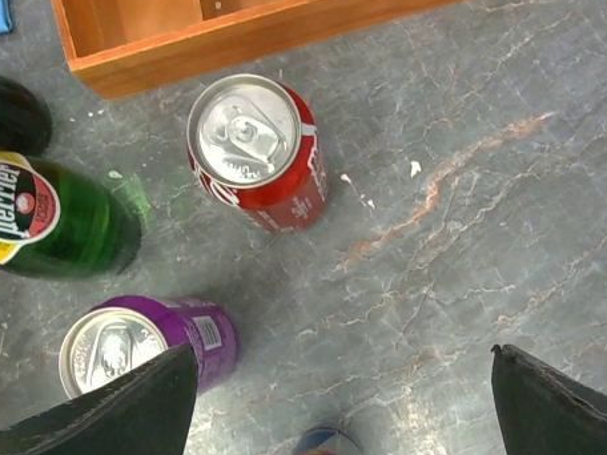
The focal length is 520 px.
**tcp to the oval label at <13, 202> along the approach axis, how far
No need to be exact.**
4 in from the fingertips.

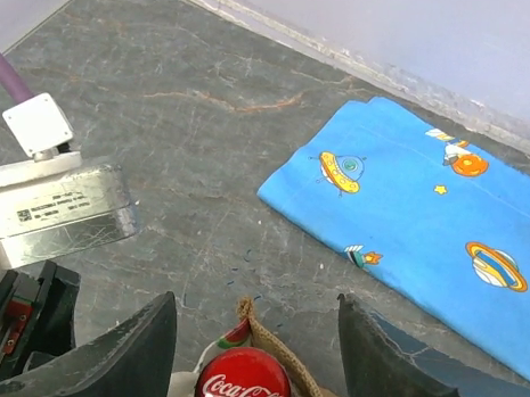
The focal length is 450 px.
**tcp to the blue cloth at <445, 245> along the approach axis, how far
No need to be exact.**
7 in from the fingertips.

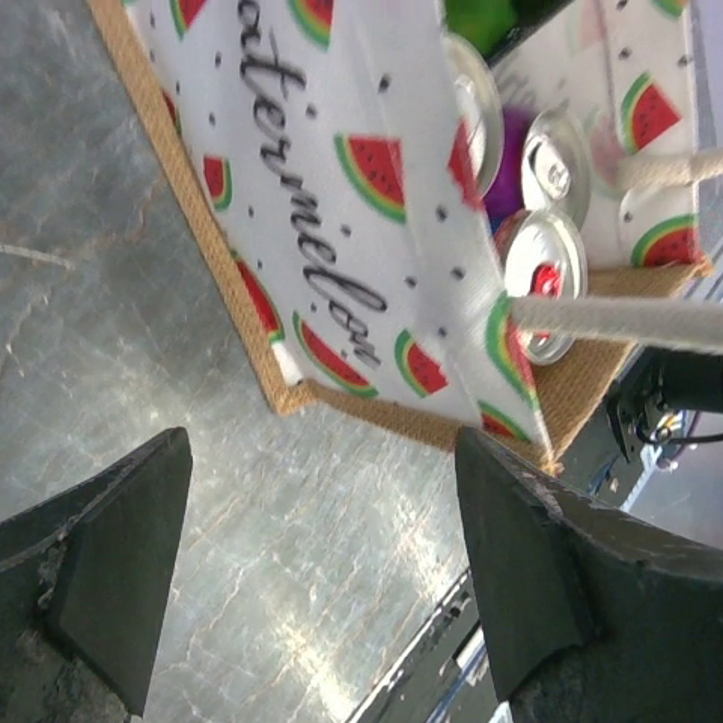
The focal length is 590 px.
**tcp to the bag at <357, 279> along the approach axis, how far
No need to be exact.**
3 in from the fingertips.

